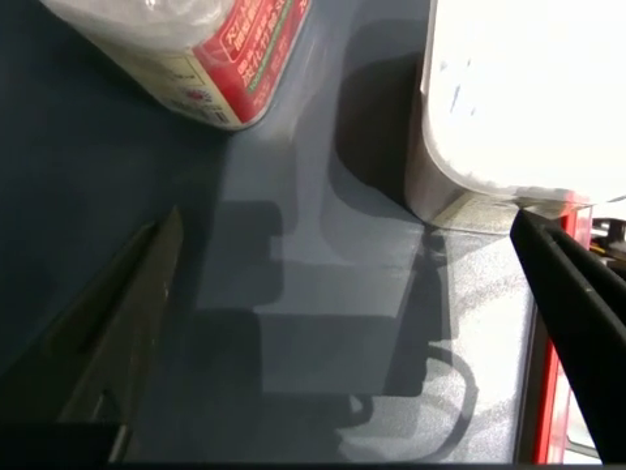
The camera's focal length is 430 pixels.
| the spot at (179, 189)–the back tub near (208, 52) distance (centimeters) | 7.7 |
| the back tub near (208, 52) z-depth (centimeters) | 12.7 |
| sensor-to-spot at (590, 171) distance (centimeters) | 9.8 |
